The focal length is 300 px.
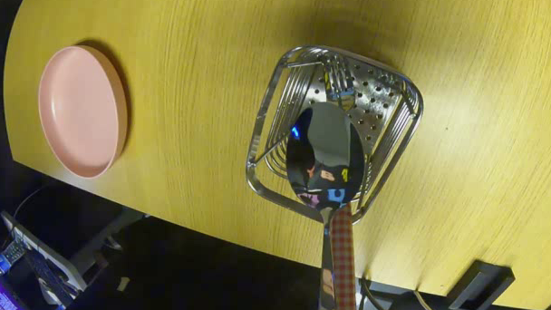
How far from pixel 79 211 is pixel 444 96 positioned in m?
1.507

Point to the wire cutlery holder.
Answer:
[279, 104]

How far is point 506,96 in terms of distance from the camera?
0.175m

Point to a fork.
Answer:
[338,72]

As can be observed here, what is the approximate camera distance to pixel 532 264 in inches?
7.93

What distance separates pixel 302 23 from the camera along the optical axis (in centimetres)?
22.3

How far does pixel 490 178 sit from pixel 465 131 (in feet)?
0.172

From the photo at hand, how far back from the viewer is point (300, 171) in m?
0.145

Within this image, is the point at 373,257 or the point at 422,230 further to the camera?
the point at 373,257

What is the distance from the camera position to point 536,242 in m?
0.194

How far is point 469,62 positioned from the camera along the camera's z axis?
18.1 centimetres

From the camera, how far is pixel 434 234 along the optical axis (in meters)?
0.242

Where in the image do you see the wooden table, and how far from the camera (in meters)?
(515, 104), 0.174 meters

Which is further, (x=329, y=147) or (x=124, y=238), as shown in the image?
(x=124, y=238)

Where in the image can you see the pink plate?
[82, 111]

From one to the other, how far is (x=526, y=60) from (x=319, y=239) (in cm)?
28.3

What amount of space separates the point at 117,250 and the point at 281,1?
1.132 metres

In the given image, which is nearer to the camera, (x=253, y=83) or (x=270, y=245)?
(x=253, y=83)

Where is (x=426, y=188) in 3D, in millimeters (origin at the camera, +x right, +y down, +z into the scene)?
(129, 30, 231)

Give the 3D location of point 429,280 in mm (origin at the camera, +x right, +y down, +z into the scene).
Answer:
(164, 151, 261)

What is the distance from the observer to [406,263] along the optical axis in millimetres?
265

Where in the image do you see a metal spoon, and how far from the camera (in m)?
[325,150], 0.141 m
